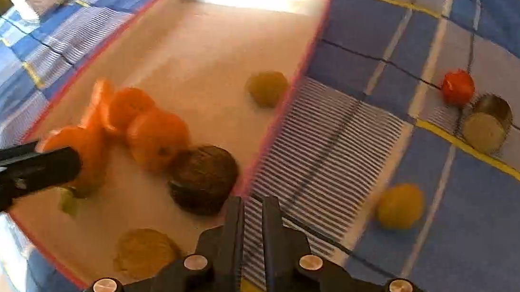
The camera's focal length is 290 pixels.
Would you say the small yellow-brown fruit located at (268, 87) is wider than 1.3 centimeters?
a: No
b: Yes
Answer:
b
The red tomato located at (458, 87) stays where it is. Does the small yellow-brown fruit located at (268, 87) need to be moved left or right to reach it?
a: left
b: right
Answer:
b
